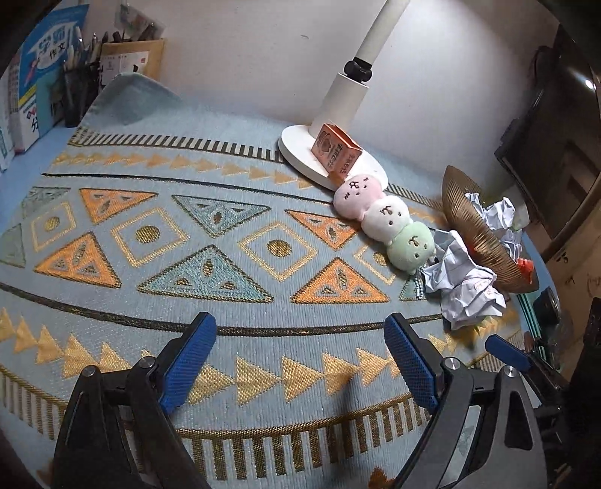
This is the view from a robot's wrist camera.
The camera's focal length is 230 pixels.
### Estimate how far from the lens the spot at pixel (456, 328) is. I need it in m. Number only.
0.178

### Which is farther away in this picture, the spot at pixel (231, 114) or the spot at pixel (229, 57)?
spot at pixel (231, 114)

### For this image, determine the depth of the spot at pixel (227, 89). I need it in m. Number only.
0.271

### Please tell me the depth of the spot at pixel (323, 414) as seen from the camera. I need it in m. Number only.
0.109

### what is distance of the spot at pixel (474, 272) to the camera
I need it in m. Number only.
0.179

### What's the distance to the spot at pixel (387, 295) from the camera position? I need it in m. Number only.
0.183

